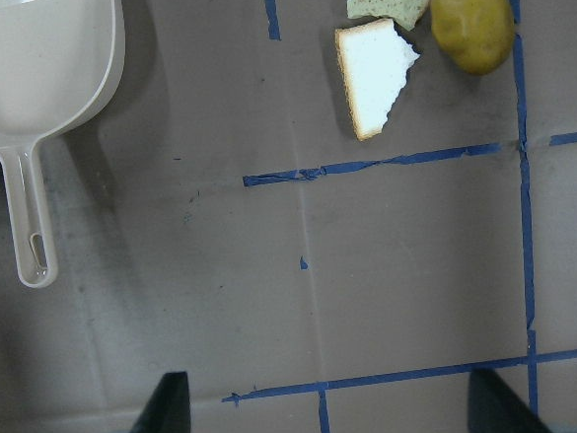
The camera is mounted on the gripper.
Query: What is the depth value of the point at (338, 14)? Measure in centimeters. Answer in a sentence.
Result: By my estimate, the point at (338, 14) is 44.2 cm from the camera.
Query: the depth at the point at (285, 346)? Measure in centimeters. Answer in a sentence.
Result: In this image, the depth of the point at (285, 346) is roughly 50.5 cm.
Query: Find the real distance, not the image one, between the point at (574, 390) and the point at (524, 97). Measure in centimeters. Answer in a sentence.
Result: distance from the point at (574, 390) to the point at (524, 97) is roughly 33.5 cm
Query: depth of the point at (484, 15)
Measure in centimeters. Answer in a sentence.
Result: The point at (484, 15) appears at a camera distance of 39.5 cm.
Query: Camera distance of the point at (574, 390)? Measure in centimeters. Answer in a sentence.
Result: By my estimate, the point at (574, 390) is 51.6 cm from the camera.
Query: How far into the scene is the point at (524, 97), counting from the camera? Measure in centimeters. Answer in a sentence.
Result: Along the camera's viewing axis, the point at (524, 97) is 45.5 cm out.
